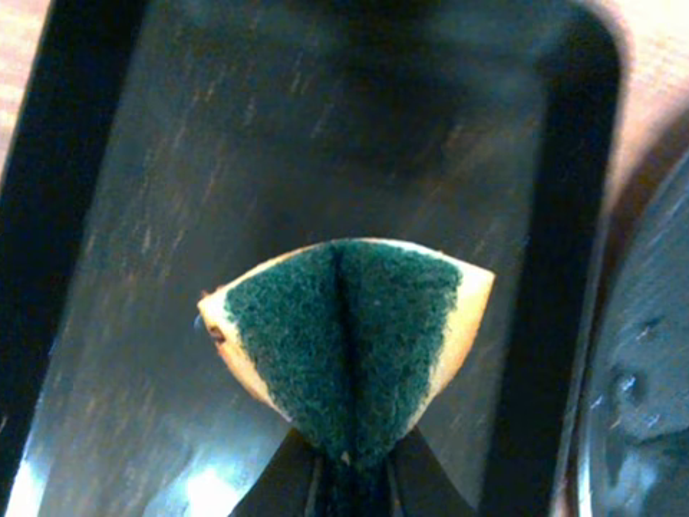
depth at the spot at (362,331)	7.7 centimeters
the spot at (43,253) distance from viewpoint	15.8 centimeters
more remote of the spot at (583,299) and the spot at (472,105)	The spot at (472,105)
spatial distance the spot at (362,331) to the spot at (43,253)	13.3 centimeters
